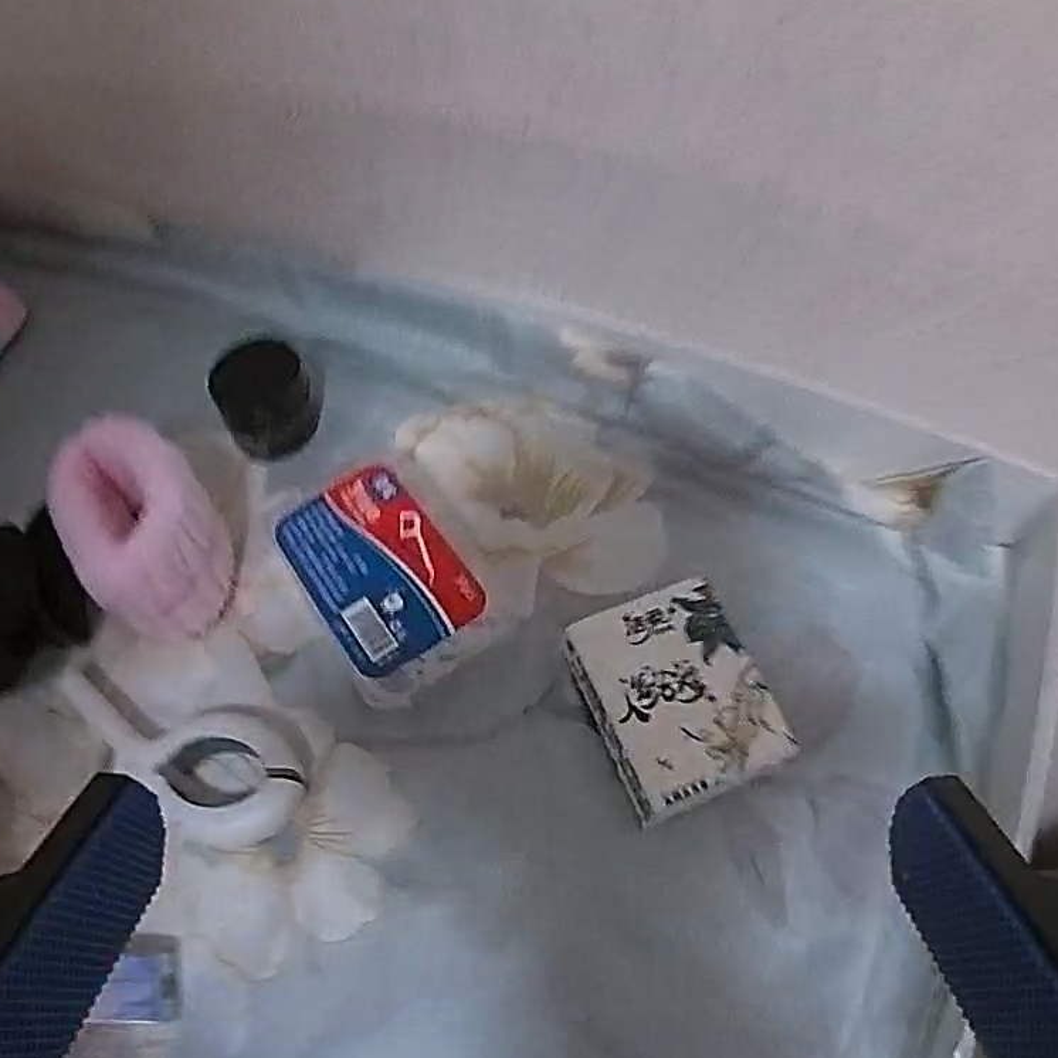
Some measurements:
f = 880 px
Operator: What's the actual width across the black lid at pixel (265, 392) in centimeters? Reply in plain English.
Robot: Probably around 3.5 cm.
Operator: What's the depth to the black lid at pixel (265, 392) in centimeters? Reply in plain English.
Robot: The depth is 29.1 cm.
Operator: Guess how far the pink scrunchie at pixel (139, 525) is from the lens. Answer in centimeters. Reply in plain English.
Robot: Close to 25.4 cm.
